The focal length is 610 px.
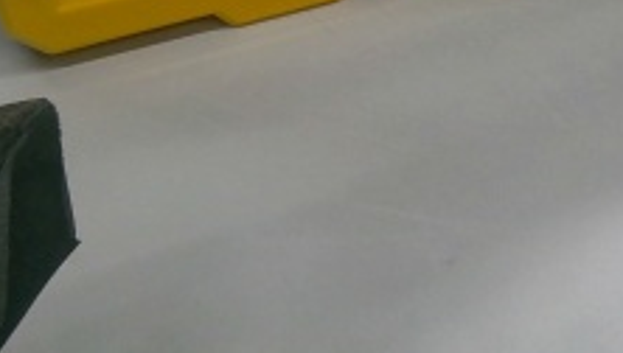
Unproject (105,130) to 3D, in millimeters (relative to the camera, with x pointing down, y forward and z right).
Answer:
(-15, 194, -64)

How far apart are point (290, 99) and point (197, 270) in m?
0.075

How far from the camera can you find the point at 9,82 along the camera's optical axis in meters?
0.207

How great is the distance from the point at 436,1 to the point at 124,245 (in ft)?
0.563

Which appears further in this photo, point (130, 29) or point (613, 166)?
point (130, 29)

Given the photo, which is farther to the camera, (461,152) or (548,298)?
(461,152)

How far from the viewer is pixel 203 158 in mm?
187

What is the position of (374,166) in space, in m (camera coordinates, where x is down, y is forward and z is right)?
(-0.003, 0.189, 0.020)

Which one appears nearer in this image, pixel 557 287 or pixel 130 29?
pixel 557 287

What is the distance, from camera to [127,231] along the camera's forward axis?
16.6 cm

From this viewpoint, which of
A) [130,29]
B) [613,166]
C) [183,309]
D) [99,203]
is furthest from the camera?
[130,29]

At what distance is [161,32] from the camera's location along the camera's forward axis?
0.233 metres

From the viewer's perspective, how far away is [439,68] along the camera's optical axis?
0.227 meters

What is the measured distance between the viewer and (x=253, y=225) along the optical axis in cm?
17.0

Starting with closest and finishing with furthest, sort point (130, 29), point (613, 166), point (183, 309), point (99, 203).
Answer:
point (183, 309) < point (99, 203) < point (613, 166) < point (130, 29)

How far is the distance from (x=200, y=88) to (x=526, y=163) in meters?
0.112

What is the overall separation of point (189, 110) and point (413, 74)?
0.083 meters

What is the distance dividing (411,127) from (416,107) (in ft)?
0.036

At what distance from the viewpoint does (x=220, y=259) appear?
16.1 cm

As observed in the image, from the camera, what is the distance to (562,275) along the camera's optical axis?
6.39 inches

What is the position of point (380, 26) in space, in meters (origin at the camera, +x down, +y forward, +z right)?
(-0.061, 0.245, 0.028)

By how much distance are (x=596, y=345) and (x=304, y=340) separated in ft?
0.237

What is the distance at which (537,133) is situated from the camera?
0.204m
